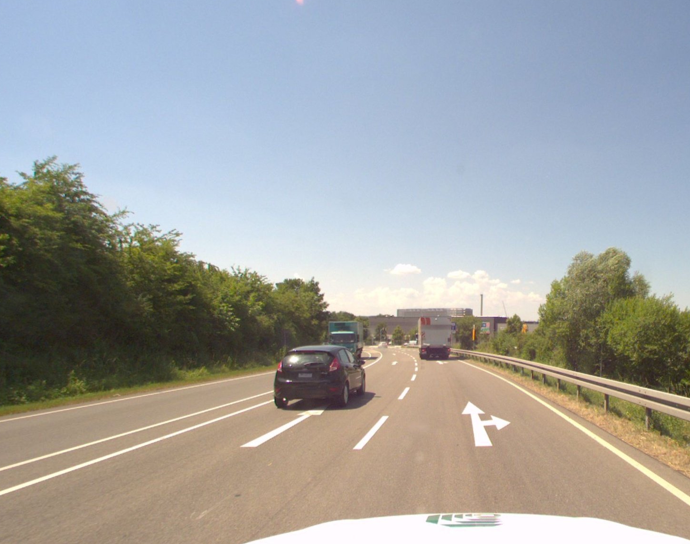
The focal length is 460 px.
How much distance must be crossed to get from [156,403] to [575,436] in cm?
1112

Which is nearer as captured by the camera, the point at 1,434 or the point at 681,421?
the point at 681,421

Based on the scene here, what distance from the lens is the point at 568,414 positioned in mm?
8402

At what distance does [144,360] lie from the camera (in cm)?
2327

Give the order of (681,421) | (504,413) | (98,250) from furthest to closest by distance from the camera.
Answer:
(98,250) > (504,413) > (681,421)

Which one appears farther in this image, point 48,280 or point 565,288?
point 565,288

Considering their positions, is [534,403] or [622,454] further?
[534,403]

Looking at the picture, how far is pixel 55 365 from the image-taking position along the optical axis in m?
18.3

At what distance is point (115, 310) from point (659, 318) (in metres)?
26.0

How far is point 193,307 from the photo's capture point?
3077 centimetres

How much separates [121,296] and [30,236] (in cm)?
437

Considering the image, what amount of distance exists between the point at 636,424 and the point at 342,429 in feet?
16.7

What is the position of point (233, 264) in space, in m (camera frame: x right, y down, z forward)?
(-9.14, -0.38, 45.24)

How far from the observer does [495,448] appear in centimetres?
598

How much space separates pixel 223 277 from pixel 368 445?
32415 millimetres

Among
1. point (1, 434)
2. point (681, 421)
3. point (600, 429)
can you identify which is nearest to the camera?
point (681, 421)

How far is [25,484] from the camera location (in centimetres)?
584

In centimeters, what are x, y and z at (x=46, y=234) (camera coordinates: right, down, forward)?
(-988, -107, 1946)

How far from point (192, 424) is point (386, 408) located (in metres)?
3.90

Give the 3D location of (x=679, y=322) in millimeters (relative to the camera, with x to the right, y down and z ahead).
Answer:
(19549, 2640, 23098)

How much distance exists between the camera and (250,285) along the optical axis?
141 feet

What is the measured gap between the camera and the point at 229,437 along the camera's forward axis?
25.8ft

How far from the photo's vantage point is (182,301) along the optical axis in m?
27.4
